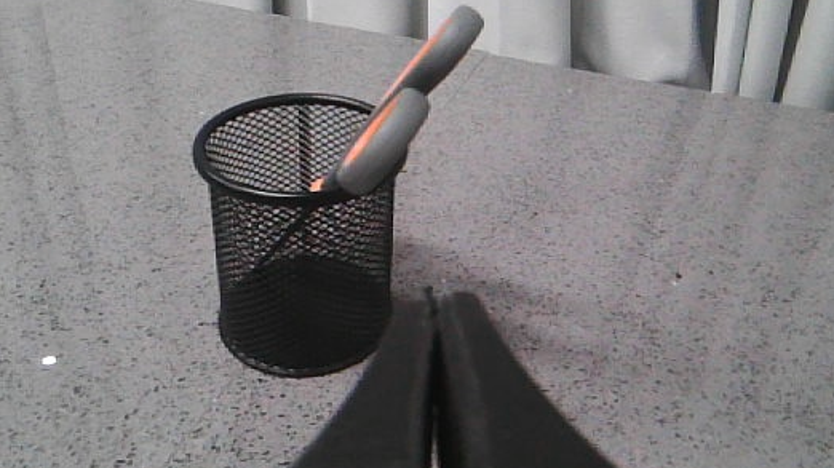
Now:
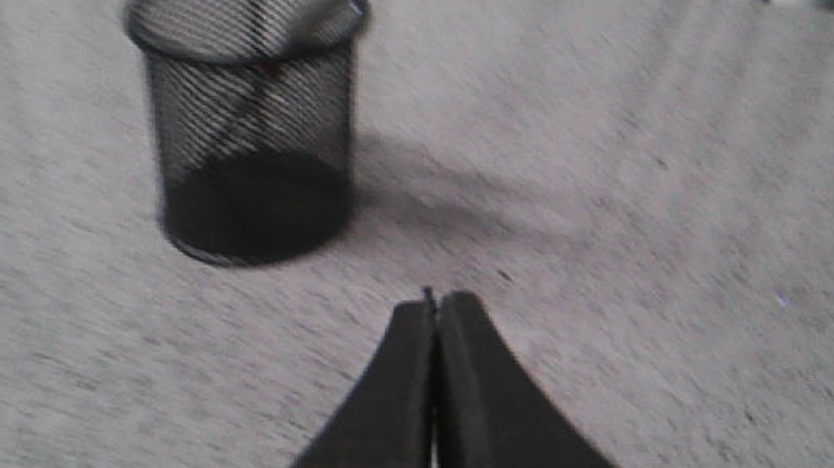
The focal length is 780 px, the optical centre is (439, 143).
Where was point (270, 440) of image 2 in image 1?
out of view
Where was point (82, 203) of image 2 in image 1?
[148, 310]
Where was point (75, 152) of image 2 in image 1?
[141, 258]
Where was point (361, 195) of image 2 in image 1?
[400, 304]
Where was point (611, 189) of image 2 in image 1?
[630, 300]
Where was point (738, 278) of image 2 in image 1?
[749, 396]
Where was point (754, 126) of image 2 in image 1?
[765, 236]
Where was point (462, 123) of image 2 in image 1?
[491, 230]
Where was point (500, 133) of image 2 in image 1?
[527, 240]
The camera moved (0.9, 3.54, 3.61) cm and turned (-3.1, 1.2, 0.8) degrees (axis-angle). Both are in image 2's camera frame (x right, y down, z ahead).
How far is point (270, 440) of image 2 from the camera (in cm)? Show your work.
Same point in image 1: out of view, so can't triangulate
Depth ≈ 24.6 cm
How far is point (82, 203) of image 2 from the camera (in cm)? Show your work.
Same point in image 1: (148, 310)
Lens distortion: small
Corrected for the turn = (148, 310) rotated by (3.1, -1.2, -0.8) degrees = (134, 272)
Shift in y = 272 - 203 = 69 px
Pixels from centre = 272 - 143 = 129 px
Depth = (focal length × move down - pixels from centre × move ahead) / shift = (780 × 3.54 - 129 × 3.61) / 69 = (2761.2 - 465.69) / 69 = 2295.51 / 69 = 33.3 cm
